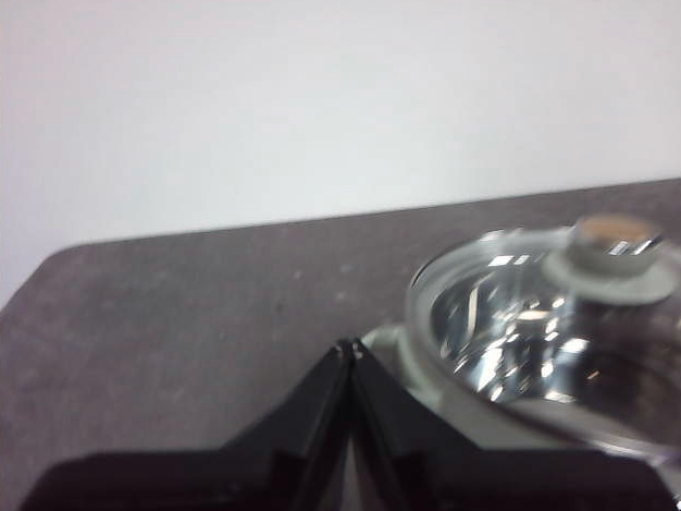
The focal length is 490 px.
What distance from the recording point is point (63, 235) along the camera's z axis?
0.784 meters

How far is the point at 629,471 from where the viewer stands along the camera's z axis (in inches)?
2.11

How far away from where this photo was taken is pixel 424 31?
73.4 cm

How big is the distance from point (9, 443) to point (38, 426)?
25 millimetres

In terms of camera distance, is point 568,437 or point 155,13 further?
point 155,13

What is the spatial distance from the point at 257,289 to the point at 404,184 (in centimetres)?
35.7

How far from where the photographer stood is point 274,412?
0.092 m

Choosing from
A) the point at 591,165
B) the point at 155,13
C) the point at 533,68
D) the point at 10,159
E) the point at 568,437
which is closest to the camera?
the point at 568,437

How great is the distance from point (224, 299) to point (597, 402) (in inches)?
16.52

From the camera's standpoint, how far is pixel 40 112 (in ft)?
2.277

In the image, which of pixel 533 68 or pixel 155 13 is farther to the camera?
pixel 533 68

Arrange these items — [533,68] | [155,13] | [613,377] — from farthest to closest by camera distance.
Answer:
1. [533,68]
2. [155,13]
3. [613,377]

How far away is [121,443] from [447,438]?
411 millimetres

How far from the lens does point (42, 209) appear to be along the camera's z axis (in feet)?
2.487

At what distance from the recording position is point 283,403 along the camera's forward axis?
0.095m

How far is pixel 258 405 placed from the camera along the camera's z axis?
0.446m

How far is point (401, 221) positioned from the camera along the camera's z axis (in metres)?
0.807

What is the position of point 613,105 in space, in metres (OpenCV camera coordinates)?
(0.469, -0.259, 0.848)

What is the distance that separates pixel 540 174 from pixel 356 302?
50.2 centimetres

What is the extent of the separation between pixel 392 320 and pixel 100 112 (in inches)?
20.04

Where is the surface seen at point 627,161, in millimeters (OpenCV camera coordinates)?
(533, -174, 915)

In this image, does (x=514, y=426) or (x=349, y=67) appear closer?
(x=514, y=426)

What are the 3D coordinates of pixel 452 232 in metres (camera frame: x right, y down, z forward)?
(0.172, -0.035, 0.758)
